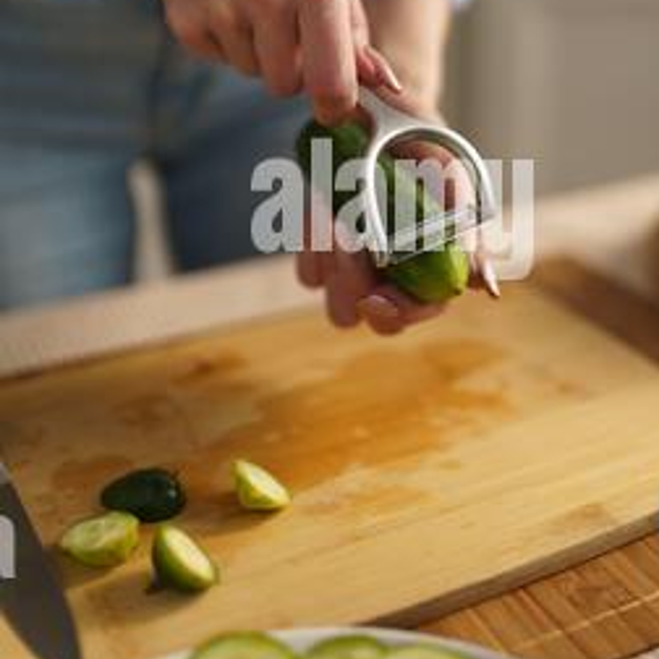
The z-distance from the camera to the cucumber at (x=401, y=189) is 939 mm.
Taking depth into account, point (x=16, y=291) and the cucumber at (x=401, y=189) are 371 mm apart.
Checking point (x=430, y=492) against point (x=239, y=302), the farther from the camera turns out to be point (x=239, y=302).
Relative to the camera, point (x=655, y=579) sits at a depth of 888 mm.
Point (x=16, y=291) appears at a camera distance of 1233 mm.
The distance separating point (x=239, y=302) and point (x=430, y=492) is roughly 248 mm.
